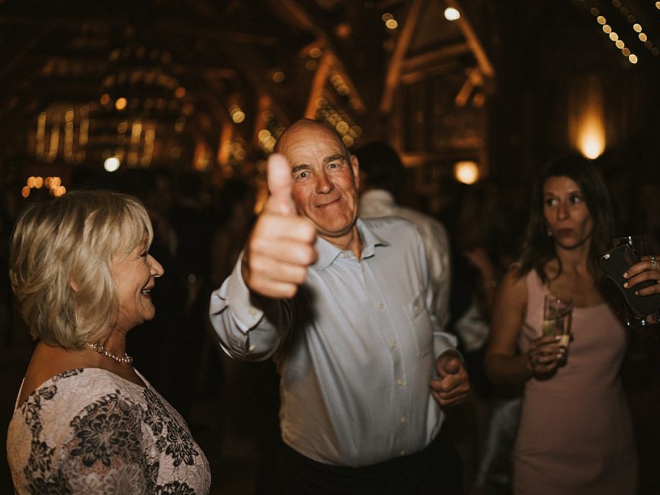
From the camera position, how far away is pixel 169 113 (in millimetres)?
14011

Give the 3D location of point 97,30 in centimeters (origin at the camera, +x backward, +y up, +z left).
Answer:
(-1788, 555, 594)

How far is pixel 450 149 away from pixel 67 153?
20.9m

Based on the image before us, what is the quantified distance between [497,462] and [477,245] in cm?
156

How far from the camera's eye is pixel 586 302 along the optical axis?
94.0 inches

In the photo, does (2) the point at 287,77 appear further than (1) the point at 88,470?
Yes

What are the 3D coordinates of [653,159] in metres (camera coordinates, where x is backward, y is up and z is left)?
(-8.98, 1.13, -4.17)

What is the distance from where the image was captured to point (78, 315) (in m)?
1.52

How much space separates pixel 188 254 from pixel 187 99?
2133cm

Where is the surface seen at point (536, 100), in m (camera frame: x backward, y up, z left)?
(-10.23, 2.16, -3.03)

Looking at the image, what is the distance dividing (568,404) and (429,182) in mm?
11120

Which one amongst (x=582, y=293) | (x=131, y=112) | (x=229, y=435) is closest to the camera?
(x=582, y=293)

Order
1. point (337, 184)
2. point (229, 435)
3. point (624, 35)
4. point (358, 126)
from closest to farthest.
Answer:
point (337, 184) → point (229, 435) → point (624, 35) → point (358, 126)

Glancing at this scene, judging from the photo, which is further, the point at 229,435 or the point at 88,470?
the point at 229,435

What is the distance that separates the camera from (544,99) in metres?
10.2

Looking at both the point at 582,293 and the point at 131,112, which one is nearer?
the point at 582,293

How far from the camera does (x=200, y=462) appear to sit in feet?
5.07

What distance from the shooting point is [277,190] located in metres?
1.13

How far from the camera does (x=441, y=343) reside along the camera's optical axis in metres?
2.24

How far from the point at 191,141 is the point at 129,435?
101 ft

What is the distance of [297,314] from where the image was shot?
195 cm

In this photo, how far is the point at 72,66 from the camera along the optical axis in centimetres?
2297

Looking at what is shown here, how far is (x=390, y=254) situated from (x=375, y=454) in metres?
0.60
